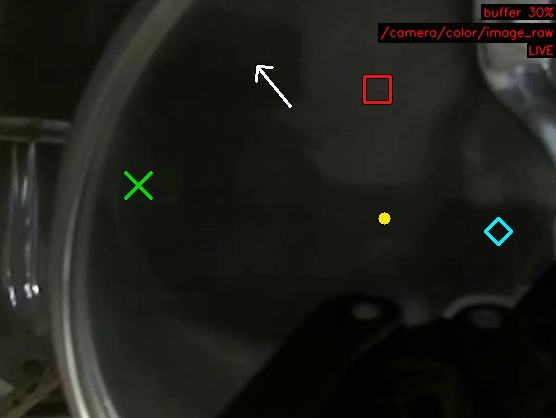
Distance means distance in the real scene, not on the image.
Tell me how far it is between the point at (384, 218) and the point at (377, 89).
1.0 inches.
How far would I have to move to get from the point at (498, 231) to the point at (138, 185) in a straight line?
2.8 inches.
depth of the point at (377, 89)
6.1 inches.
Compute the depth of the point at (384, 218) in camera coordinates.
6.3 inches.
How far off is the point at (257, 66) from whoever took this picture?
6.1 inches.
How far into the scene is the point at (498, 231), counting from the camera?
6.2 inches.
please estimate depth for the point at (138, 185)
6.2 inches.
